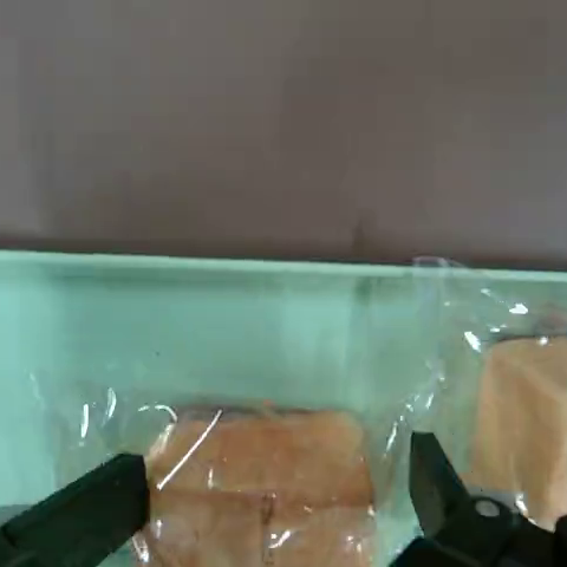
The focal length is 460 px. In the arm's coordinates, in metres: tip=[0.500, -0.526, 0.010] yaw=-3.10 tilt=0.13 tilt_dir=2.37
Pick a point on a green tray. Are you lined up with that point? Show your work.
Green tray: pixel (18, 343)
Going straight down, the gripper lands at: (278, 438)
Gap right in the picture ≈ -0.087 m
Gap up in the picture ≈ 0.033 m
Picture right, in the arm's axes = (cos(yaw), sin(yaw)) = (cos(-3.10), sin(-3.10)) = (-0.999, -0.042)
Picture up, in the arm's axes = (-sin(yaw), cos(yaw)) = (0.042, -0.999)
Move = gap right × picture right + gap up × picture up = -0.087 × (-0.999, -0.042) + 0.033 × (0.042, -0.999) = (0.088, -0.029) m
Target = tip + move = (0.500, -0.526) + (0.088, -0.029) = (0.588, -0.555) m
Distance to move = √(0.088² + (-0.029)²) = 0.093 m
Lined up (within 0.02 m)? 0.093 ≥ 0.02, so no
